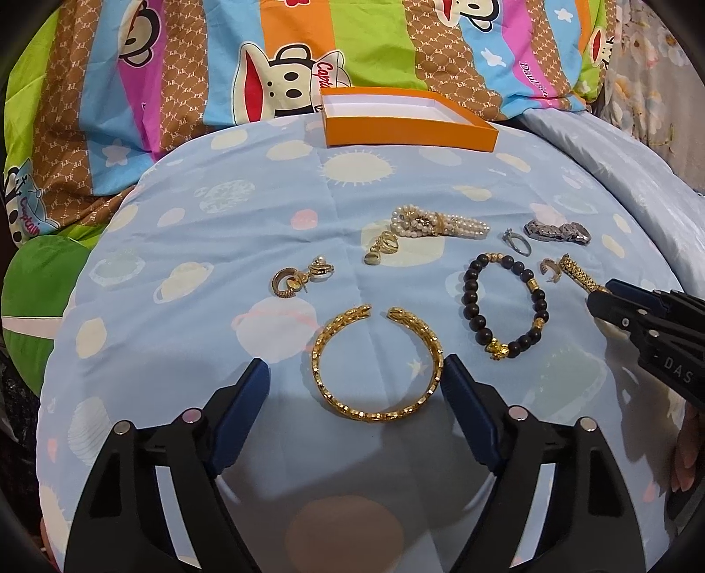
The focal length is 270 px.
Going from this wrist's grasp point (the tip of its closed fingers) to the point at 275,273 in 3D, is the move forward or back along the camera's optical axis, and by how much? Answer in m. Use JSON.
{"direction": "forward", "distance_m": 0.025}

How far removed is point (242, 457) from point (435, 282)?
0.440ft

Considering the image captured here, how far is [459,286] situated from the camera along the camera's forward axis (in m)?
0.147

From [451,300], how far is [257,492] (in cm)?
13.6

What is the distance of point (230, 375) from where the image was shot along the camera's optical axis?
0.117 metres

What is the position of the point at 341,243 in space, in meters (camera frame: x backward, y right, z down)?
(-0.169, -0.006, -0.027)

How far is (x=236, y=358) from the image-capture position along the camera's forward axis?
123mm

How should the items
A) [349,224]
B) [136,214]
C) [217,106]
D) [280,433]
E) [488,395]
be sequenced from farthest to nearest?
[217,106] > [136,214] > [349,224] > [280,433] > [488,395]

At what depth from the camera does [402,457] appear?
0.310 feet

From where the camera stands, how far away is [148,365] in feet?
0.380

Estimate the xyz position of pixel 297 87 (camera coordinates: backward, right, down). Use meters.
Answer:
(-0.355, -0.091, -0.330)

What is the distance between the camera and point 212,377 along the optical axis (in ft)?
0.378

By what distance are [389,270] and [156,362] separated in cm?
14.5

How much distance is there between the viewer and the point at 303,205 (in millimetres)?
195

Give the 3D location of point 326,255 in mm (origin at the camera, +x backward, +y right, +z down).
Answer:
(-163, -16, -19)

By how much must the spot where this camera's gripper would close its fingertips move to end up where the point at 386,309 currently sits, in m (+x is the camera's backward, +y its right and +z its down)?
(-0.009, 0.018, -0.023)

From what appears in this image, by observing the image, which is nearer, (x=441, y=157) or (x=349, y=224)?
(x=349, y=224)

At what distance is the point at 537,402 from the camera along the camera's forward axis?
0.102 m

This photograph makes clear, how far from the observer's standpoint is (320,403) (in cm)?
11.0

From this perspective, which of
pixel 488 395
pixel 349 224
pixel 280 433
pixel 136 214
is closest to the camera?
pixel 488 395

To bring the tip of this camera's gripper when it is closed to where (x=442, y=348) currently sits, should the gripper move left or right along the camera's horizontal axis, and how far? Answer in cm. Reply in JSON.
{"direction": "right", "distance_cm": 4.2}

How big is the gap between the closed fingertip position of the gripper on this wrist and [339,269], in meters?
0.052

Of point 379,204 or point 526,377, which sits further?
point 379,204

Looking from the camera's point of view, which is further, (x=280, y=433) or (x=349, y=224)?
(x=349, y=224)

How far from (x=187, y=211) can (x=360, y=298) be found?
0.571 ft

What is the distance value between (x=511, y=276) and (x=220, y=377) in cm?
17.7

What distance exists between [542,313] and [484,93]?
461 millimetres
